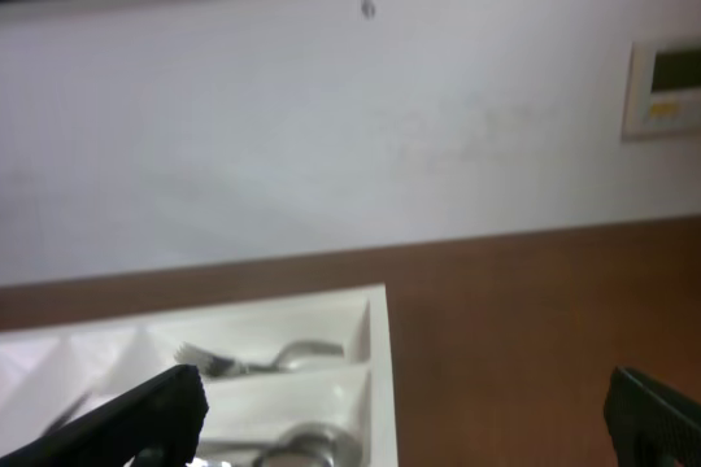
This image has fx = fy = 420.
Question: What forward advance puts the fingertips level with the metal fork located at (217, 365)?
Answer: 25.6 centimetres

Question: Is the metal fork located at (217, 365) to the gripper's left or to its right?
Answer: left

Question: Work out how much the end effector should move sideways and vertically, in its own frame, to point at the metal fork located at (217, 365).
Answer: 18.6 centimetres to the left / 22.7 centimetres down

